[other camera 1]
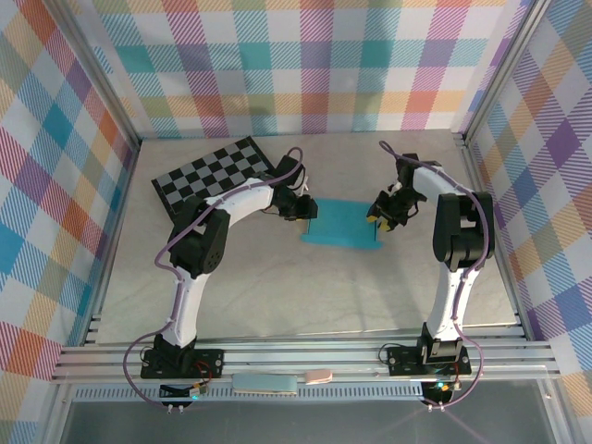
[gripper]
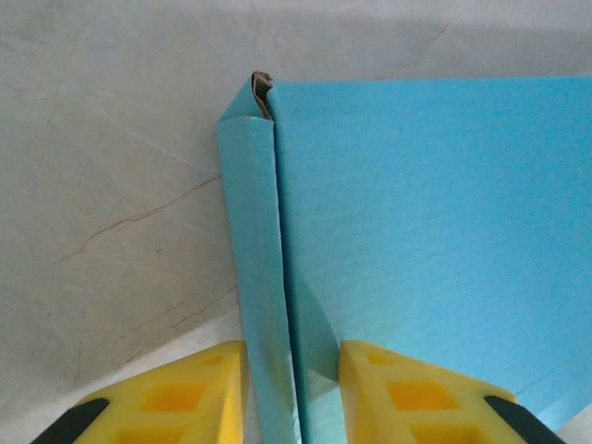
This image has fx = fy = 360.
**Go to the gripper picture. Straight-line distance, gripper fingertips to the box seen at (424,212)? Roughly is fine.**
The Euclidean distance from the gripper fingertips to the box seen at (424,212) is 6 cm.

